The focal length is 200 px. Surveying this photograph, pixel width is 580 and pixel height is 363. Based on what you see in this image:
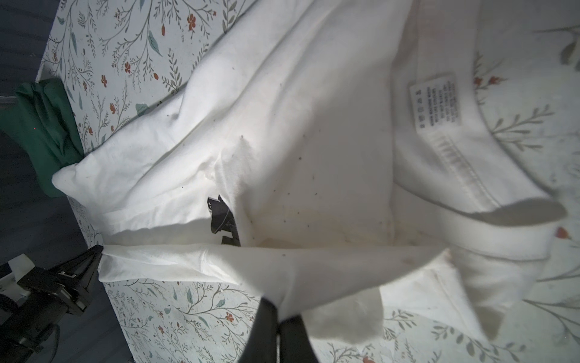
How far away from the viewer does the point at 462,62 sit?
11.9 cm

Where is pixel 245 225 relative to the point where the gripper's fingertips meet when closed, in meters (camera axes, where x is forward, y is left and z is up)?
(0.112, 0.034, 0.005)

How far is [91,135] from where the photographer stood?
38.3 cm

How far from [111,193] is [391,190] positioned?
1.548ft

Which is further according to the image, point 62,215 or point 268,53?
point 62,215

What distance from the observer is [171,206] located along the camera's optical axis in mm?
303

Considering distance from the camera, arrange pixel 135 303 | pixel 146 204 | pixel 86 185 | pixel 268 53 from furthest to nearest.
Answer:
pixel 135 303 > pixel 86 185 > pixel 146 204 > pixel 268 53

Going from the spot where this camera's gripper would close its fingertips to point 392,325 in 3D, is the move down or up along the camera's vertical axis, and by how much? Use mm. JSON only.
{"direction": "down", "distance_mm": 70}

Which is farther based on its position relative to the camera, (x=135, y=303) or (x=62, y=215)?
(x=62, y=215)

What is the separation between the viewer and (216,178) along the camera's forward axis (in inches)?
8.71

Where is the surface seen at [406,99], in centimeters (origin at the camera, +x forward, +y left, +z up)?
(13.6, -8.5, 4.8)

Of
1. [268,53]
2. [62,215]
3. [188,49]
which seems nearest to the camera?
[268,53]

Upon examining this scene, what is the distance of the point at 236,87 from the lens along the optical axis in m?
0.184

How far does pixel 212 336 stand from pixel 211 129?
31.8 cm

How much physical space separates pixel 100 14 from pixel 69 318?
2.249ft

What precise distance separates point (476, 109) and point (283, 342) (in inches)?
6.11

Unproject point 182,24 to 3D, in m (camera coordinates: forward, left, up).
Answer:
(0.217, 0.103, 0.152)

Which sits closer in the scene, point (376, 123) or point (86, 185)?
point (376, 123)

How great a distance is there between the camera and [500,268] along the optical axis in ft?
0.426

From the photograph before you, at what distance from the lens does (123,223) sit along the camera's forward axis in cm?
39.6

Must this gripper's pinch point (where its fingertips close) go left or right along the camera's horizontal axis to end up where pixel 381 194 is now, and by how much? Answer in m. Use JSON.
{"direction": "right", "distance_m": 0.080}

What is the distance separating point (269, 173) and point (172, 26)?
7.41 inches

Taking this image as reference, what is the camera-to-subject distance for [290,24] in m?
0.163

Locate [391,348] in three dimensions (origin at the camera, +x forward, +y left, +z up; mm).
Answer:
(182, -100, -143)

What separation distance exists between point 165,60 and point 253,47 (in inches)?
5.41

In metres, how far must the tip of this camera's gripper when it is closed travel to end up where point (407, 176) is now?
0.118

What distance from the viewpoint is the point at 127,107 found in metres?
0.303
